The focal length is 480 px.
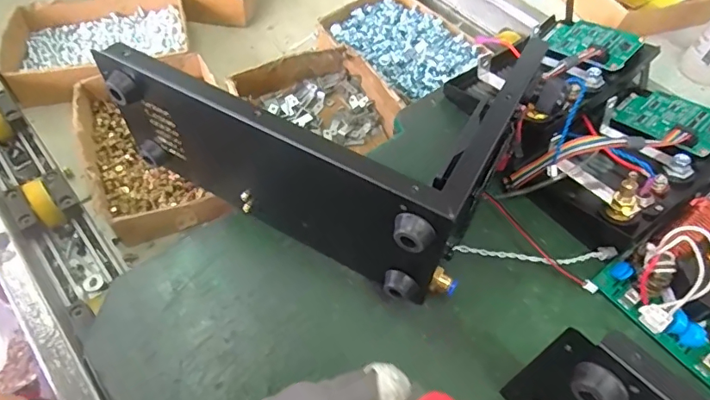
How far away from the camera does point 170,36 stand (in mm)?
627

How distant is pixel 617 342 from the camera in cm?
23.4

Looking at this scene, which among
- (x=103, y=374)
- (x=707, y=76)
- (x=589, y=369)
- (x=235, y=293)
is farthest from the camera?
(x=707, y=76)

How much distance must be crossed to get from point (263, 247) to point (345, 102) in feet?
0.866

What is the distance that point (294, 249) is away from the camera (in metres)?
0.399

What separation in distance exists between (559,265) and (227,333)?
0.269m

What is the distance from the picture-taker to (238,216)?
1.332 feet

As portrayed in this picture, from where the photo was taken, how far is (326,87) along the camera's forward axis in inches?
23.85

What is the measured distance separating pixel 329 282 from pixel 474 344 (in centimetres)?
12.0

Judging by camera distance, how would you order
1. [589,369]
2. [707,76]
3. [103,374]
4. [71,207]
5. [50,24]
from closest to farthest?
[589,369], [103,374], [71,207], [707,76], [50,24]

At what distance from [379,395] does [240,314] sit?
15.3 centimetres

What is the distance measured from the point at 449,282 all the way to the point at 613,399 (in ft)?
0.451

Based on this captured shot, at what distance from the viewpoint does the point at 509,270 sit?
0.397m

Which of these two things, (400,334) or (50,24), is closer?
(400,334)

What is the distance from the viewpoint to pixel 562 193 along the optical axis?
16.97 inches

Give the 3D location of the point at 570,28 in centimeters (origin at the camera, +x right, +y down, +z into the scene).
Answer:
(24.3, -19.4, 54.0)

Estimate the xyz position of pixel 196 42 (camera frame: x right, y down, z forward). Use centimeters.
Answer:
(-22.7, -22.4, 68.2)

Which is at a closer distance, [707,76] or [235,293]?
[235,293]

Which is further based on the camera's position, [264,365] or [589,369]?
[264,365]

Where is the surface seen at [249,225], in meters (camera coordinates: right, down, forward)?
(-0.089, 0.022, 0.405)

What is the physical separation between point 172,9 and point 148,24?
38 mm

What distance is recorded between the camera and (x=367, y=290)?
37.9cm

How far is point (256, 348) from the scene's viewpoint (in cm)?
35.2
